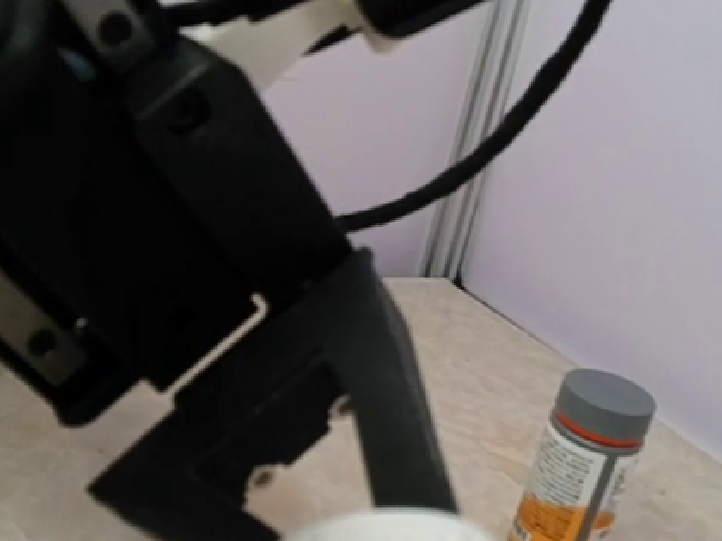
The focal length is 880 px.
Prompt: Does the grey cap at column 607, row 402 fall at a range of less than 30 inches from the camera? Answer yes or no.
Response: Yes.

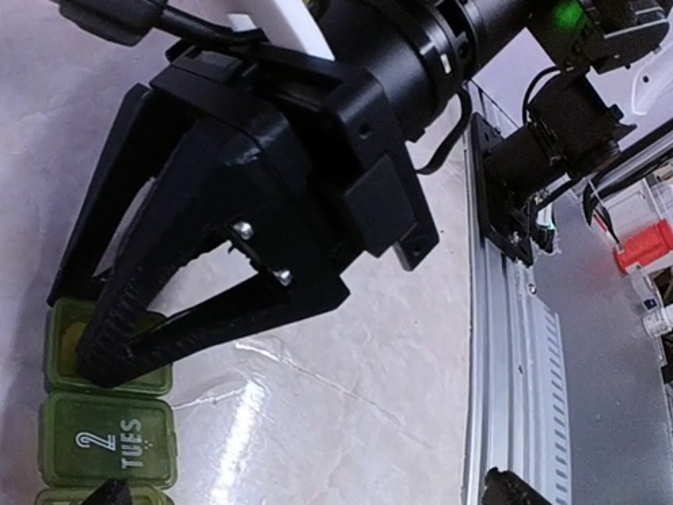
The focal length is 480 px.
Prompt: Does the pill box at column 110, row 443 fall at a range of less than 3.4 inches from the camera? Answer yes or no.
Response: No.

